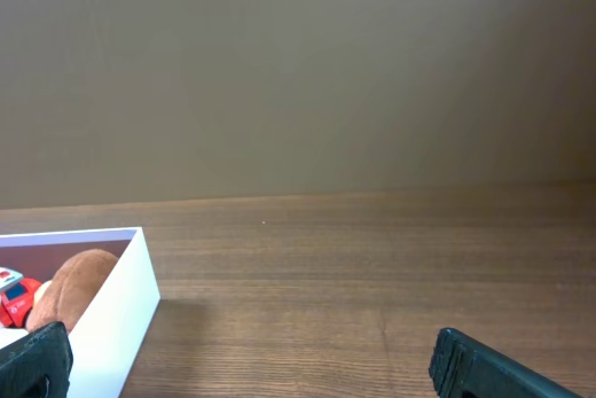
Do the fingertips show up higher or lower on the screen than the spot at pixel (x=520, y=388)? Higher
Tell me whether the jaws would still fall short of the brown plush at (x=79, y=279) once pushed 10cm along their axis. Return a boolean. True
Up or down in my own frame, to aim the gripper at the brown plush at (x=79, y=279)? Down
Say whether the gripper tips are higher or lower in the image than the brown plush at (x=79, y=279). Lower
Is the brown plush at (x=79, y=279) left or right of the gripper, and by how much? Left by 0.152m
